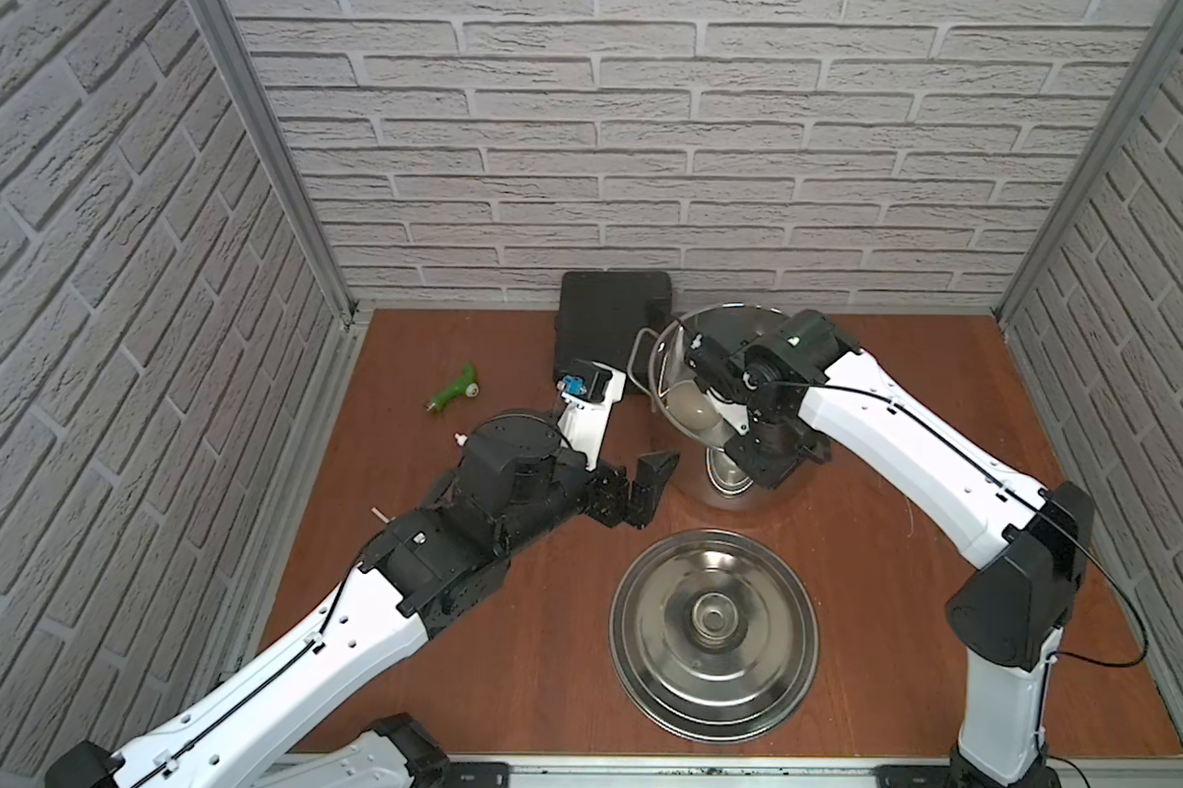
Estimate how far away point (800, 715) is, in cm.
81.8
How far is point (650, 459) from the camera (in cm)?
62.9
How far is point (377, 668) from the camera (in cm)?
48.1
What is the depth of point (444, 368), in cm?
114.6
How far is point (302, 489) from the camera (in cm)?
102.4
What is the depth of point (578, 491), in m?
0.609
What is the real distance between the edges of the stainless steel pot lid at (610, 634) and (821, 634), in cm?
26.5
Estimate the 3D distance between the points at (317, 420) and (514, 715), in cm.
57.9
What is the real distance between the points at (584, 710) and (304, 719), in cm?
43.5
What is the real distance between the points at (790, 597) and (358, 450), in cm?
65.7
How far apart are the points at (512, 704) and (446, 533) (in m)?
0.404
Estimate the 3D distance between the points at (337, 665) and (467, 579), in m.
0.097
